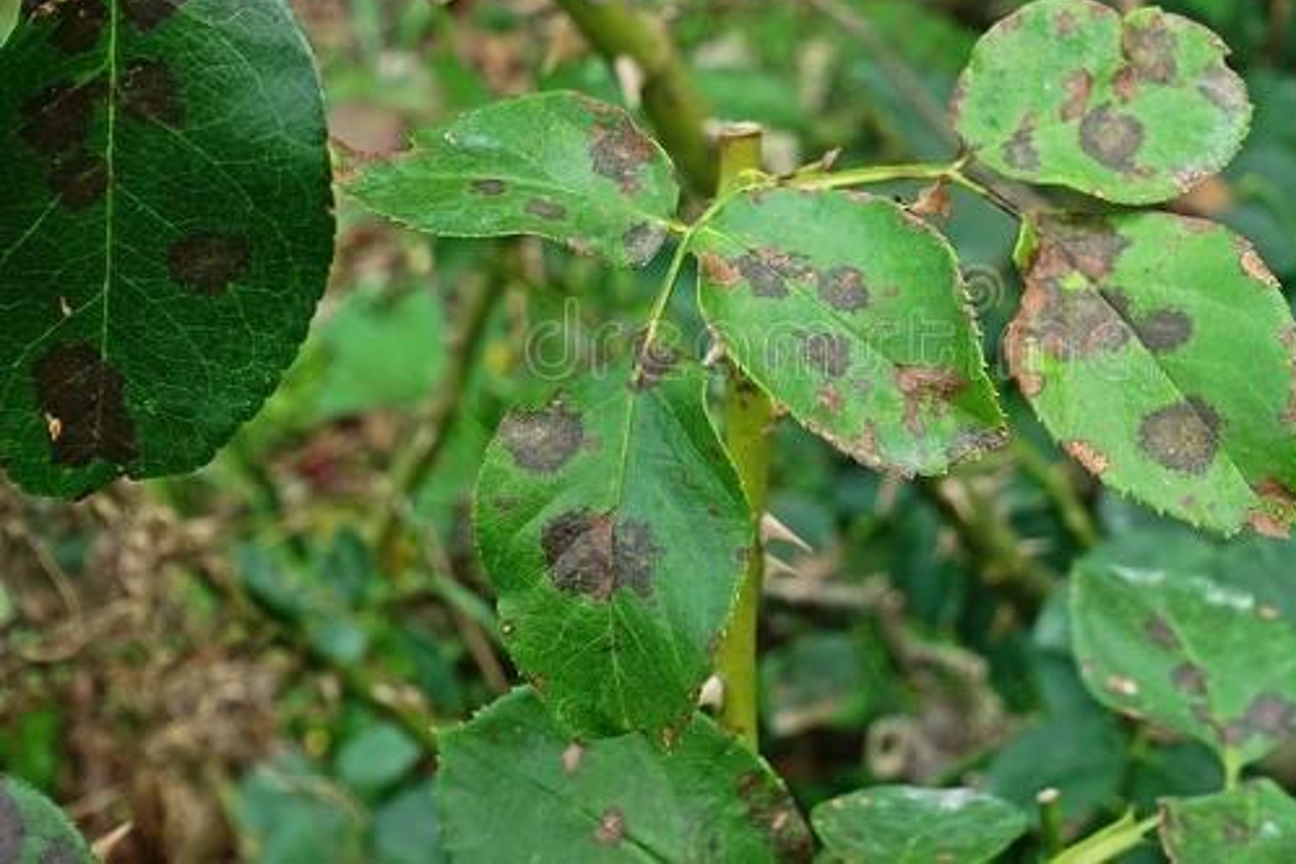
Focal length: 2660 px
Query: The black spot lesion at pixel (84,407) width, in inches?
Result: Probably around 0.3 inches.
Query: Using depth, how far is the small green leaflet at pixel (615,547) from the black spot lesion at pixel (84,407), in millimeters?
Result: approx 58 millimeters
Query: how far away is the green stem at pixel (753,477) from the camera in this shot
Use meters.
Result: Around 0.297 meters.
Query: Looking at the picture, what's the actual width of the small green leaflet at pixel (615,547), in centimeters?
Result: I'd put it at 2.7 centimeters.
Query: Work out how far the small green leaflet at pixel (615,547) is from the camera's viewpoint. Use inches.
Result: 10.6 inches, roughly.
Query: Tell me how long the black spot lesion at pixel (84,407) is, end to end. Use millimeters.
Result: around 14 millimeters
